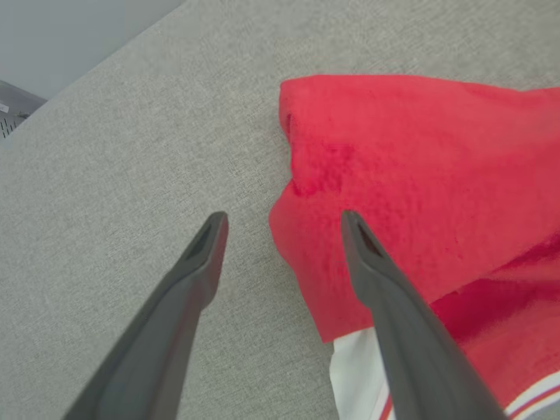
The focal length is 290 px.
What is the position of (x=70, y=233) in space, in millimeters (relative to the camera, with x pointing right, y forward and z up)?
(-174, 228, -19)

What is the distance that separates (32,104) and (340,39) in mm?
597

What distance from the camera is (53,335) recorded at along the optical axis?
0.744 ft

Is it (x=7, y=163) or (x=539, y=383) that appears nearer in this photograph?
(x=539, y=383)

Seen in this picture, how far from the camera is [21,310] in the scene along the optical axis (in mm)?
236

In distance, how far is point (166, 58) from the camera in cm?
23.1

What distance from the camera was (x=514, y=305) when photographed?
17.2cm

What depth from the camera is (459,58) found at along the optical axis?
0.611ft

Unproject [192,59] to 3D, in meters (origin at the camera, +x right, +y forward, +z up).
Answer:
(-0.072, 0.224, 0.123)

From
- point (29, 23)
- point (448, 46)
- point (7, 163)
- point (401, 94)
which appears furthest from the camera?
point (29, 23)

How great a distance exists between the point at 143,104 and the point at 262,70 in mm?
103

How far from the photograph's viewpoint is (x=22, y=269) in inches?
9.36

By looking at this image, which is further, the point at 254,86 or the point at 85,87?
the point at 85,87

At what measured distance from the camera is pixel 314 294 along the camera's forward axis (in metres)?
0.154

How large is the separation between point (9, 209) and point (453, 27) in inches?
15.58

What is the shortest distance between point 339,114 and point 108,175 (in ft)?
0.616

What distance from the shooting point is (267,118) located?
204 mm

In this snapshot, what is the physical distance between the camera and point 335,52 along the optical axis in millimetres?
201

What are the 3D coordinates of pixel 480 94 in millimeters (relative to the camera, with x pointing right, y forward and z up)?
(121, 168, 69)

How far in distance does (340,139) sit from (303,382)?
0.159m

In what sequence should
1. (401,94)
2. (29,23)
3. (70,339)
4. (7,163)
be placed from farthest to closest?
(29,23)
(7,163)
(70,339)
(401,94)

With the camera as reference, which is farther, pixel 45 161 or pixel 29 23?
pixel 29 23

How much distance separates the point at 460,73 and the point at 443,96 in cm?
4.4
